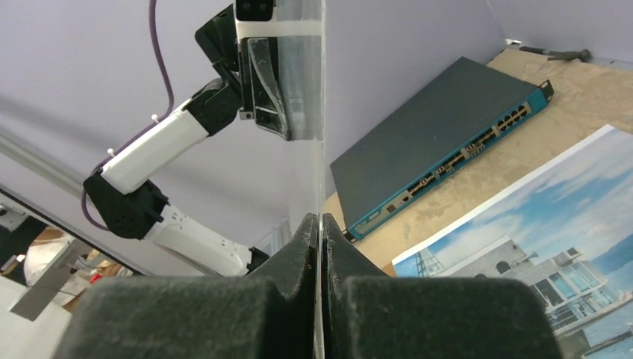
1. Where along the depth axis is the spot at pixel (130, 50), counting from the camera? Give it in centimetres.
71.1 cm
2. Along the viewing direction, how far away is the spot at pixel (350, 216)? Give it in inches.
27.9 in
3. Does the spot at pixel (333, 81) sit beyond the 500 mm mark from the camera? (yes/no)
yes
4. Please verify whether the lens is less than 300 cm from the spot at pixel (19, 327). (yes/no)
yes
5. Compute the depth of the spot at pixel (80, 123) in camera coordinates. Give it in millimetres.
770 mm
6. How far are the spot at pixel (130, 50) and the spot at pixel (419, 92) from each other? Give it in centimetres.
69.2 cm
